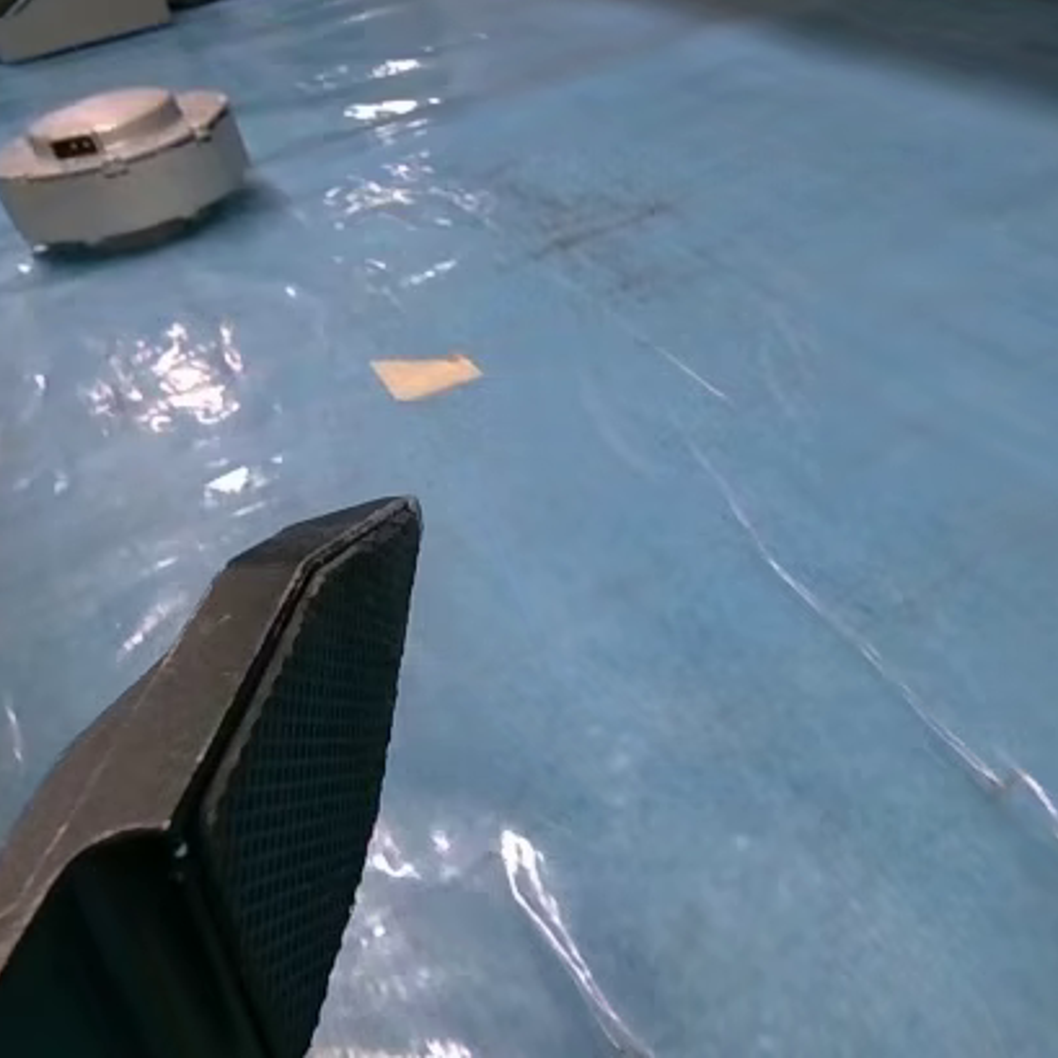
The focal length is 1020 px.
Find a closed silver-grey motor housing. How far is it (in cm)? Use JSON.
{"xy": [115, 166], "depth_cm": 37.1}
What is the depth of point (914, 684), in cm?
17.9
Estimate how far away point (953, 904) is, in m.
0.15
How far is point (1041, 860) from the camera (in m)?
0.15
